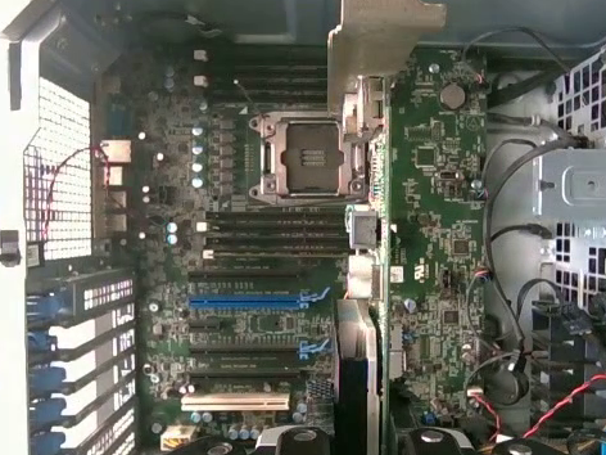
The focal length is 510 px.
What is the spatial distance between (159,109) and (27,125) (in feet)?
0.48

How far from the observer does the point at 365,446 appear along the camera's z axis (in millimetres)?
121

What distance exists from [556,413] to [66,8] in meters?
0.40

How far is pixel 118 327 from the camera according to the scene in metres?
0.38

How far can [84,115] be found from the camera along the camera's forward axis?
0.37 meters

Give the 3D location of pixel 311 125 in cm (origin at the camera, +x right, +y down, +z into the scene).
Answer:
(0.7, -8.2, 41.2)

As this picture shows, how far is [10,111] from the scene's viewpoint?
28.5cm

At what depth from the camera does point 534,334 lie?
361 mm

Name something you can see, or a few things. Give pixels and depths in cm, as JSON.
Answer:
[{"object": "motherboard", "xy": [248, 188], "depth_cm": 41.6}, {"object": "empty processor socket", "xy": [293, 153], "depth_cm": 41.2}, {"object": "gpu", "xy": [357, 411], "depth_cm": 12.3}]

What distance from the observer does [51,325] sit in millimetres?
305

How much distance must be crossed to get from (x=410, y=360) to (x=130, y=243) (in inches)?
9.73

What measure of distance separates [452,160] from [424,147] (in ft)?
0.08

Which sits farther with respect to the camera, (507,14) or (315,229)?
(315,229)

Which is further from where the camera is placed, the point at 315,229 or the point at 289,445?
the point at 315,229

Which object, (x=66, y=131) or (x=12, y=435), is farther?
(x=66, y=131)

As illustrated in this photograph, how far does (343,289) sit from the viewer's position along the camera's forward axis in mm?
412

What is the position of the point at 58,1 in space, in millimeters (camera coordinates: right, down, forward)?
(-132, -122, 284)

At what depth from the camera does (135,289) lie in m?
0.42
